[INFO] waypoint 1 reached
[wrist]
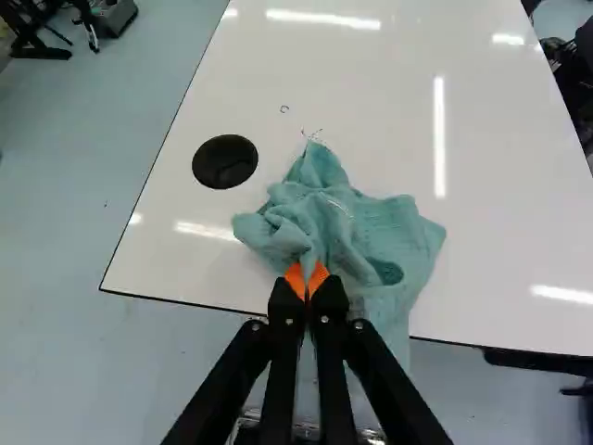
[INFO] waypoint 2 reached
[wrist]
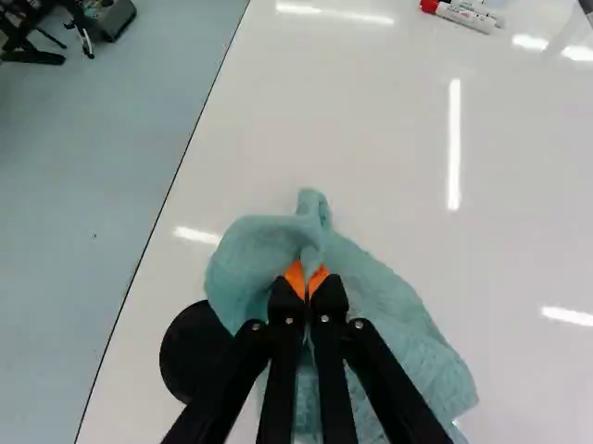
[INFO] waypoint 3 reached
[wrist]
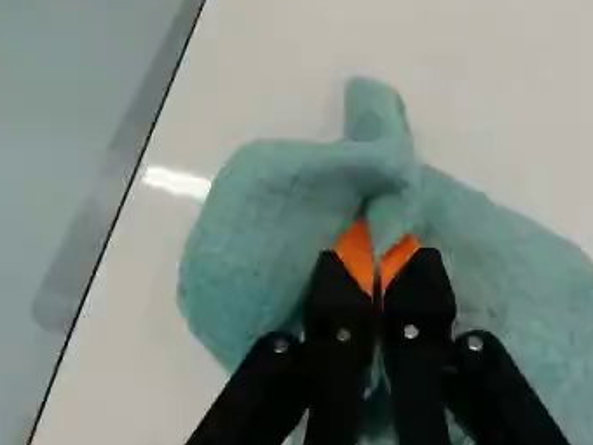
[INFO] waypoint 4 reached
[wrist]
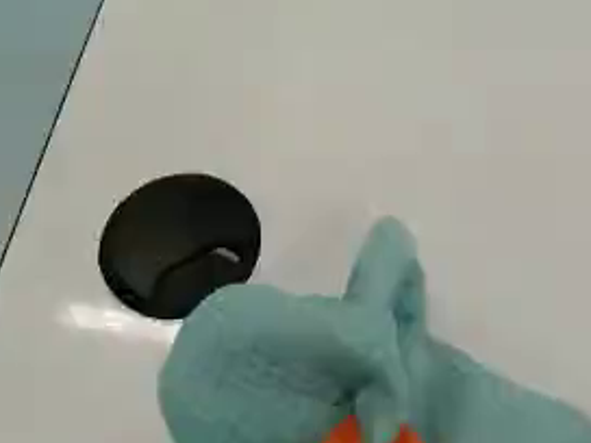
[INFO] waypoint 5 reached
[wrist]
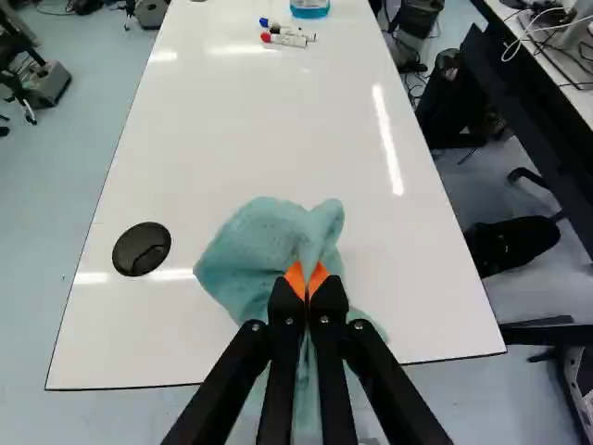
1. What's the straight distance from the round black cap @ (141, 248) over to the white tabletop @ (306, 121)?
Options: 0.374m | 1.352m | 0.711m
0.374m
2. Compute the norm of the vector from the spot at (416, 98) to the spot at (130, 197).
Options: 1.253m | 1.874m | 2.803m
1.874m
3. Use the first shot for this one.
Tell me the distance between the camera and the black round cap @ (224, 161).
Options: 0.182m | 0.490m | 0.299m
0.299m
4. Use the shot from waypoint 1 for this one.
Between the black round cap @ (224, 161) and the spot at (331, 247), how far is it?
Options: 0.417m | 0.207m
0.207m
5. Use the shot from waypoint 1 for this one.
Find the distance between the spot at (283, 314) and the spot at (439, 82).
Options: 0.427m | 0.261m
0.427m
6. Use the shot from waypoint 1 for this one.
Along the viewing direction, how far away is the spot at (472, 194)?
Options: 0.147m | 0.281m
0.281m
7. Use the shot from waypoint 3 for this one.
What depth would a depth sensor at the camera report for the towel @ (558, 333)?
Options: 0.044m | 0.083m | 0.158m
0.158m
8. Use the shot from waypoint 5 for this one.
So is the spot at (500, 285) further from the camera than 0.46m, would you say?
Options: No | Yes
Yes
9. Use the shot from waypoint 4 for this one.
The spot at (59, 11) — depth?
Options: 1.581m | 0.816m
1.581m
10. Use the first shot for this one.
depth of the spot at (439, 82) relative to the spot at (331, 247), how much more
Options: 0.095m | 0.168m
0.168m
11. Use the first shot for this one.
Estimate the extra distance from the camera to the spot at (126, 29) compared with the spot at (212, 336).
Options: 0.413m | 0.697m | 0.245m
0.697m
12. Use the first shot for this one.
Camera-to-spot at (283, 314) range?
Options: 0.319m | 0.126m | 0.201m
0.126m
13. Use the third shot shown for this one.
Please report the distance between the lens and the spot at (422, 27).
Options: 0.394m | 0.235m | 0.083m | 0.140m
0.235m
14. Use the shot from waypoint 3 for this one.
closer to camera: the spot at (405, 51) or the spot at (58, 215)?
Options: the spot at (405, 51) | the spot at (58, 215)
the spot at (405, 51)
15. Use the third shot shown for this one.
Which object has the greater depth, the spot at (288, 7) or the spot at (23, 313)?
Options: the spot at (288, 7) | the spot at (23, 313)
the spot at (23, 313)
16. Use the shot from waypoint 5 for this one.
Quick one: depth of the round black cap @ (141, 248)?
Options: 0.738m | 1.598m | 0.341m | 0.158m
0.341m
